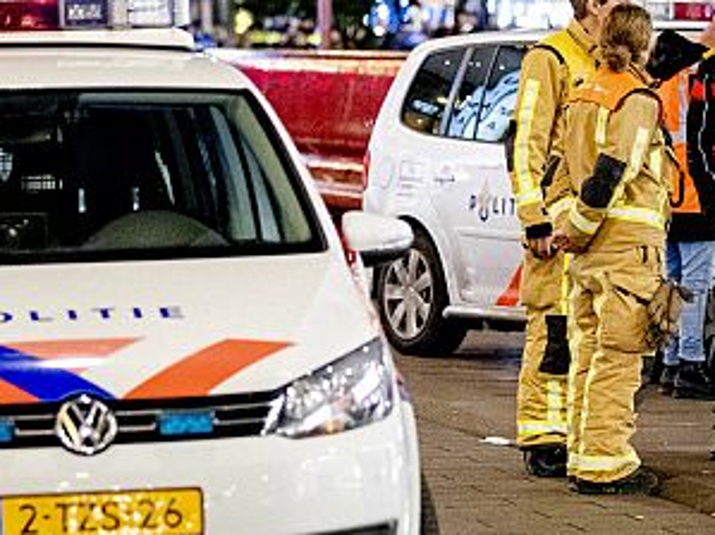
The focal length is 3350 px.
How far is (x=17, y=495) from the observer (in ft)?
24.4

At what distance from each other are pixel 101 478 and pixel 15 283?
2.84 feet

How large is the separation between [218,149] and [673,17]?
7.19 meters

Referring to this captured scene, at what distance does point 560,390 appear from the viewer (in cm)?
1216

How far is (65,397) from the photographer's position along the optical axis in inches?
296

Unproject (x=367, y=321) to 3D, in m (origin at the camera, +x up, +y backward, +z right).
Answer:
(-0.13, -8.06, 0.02)

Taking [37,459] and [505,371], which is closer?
[37,459]

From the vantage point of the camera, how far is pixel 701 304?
14867 millimetres

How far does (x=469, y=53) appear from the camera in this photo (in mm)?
16792

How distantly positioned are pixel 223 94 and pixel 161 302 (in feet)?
3.89

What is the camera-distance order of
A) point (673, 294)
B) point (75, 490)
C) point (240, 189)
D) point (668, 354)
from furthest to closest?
1. point (668, 354)
2. point (673, 294)
3. point (240, 189)
4. point (75, 490)

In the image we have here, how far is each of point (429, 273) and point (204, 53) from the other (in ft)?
24.1

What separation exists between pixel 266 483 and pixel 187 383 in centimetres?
29

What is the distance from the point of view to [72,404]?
753 centimetres

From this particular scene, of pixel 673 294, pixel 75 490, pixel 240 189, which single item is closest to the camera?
pixel 75 490

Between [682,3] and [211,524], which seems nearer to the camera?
[211,524]

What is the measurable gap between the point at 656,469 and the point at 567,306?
857 millimetres

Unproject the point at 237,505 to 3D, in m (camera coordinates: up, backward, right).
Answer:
(-0.54, -7.54, -0.27)

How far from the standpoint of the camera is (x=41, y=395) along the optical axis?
7520mm

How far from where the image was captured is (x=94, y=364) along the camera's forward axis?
24.9 feet

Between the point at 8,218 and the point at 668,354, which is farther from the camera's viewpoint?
the point at 668,354

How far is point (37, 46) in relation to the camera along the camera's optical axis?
9.38m

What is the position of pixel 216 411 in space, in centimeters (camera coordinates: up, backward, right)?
(-33, -759, -32)
